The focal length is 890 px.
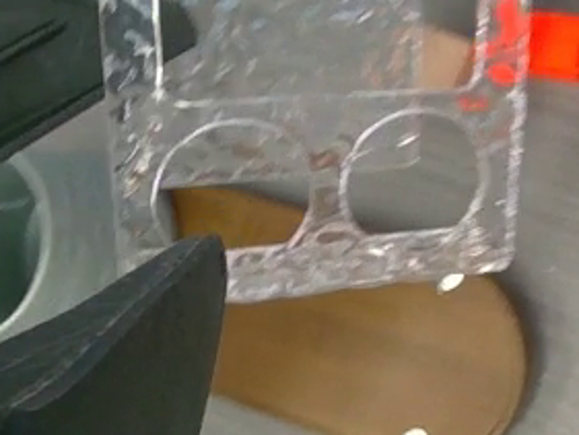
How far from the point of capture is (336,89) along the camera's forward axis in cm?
21.0

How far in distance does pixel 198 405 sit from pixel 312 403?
30.1cm

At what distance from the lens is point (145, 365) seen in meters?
0.112

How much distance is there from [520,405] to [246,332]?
142mm

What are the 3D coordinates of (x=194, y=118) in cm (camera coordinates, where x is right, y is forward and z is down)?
(-2.0, 20.4, -2.2)

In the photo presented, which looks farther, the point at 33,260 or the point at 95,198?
the point at 33,260

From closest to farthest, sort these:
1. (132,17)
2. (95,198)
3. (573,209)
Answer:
(132,17) → (573,209) → (95,198)

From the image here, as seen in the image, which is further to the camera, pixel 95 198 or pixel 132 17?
pixel 95 198

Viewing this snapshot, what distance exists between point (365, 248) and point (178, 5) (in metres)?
0.075

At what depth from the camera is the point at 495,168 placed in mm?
220

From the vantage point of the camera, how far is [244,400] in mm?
453

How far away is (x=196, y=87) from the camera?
0.203m

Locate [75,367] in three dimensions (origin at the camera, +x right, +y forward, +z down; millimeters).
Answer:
(-21, 96, 15)

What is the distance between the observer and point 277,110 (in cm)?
20.8

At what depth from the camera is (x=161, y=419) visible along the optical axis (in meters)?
0.121

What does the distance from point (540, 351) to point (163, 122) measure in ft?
0.838

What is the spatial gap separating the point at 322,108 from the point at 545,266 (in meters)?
0.224

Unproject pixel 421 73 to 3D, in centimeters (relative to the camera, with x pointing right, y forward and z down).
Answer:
(3.3, 21.4, -3.5)

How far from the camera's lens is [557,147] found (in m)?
0.400

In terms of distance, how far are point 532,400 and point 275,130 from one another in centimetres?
24.5

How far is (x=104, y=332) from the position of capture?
106 millimetres

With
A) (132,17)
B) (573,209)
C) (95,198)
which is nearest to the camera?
(132,17)
